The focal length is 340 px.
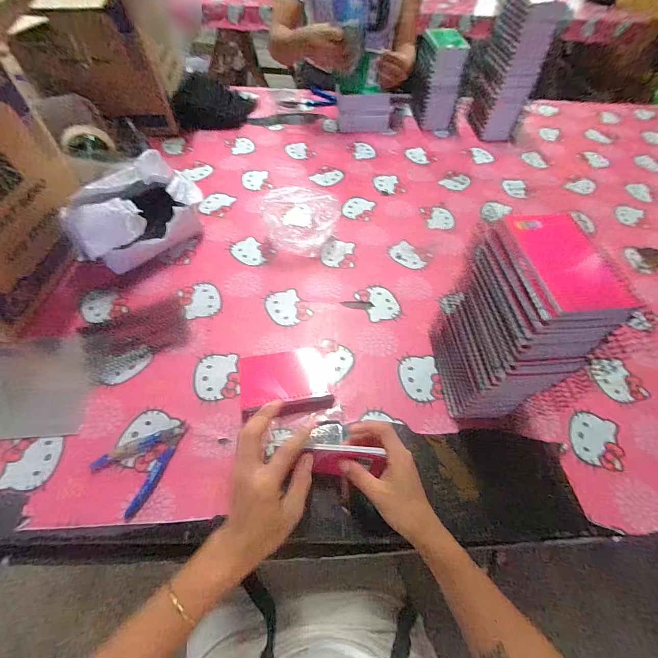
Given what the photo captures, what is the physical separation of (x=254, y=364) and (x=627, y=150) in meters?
1.187

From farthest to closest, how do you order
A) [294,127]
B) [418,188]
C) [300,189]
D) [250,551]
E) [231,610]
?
[294,127]
[418,188]
[300,189]
[231,610]
[250,551]

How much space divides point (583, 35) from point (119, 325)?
2.604m

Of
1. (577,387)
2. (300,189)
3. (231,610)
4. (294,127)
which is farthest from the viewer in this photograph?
(294,127)

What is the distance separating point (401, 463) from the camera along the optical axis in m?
0.386

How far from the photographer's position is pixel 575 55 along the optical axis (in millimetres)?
2014

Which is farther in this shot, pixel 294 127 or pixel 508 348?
pixel 294 127

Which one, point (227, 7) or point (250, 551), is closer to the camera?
point (250, 551)

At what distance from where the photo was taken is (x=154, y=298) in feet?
1.979

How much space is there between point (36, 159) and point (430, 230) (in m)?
0.719

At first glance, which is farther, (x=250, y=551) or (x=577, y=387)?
(x=577, y=387)

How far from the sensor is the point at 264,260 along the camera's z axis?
0.658 meters

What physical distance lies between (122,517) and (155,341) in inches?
10.12

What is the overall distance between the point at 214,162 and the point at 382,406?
2.423 feet

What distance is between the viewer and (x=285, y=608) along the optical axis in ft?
1.596

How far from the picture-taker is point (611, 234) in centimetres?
76.3

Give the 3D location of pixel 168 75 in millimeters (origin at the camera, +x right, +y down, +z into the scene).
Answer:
(-434, -684, 905)

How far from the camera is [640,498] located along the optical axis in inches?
17.96

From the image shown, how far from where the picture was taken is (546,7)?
752 millimetres

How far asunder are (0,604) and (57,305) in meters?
1.283

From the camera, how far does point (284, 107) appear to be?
1019mm

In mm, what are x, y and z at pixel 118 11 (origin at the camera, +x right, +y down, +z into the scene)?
(-441, -664, 702)

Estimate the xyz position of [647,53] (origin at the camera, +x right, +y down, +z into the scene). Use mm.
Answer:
(1734, -1503, 1831)
